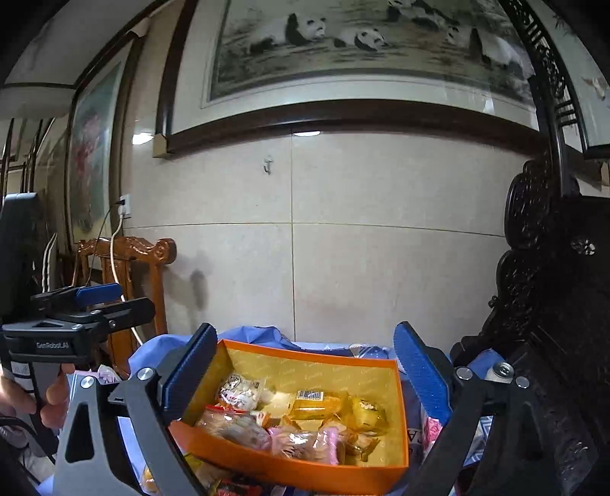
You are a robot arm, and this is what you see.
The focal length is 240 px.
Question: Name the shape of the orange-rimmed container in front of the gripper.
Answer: Rectangular box

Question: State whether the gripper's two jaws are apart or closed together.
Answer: The gripper's jaws are spread apart.

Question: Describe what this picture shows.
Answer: A gripper with blue pads is positioned around an open orange box of small wrapped packets, with a tiled wall, a framed panda painting and carved dark wooden furniture behind it.

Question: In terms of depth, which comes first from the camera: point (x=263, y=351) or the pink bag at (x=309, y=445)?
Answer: The pink bag at (x=309, y=445).

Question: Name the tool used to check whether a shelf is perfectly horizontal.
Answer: A spirit level

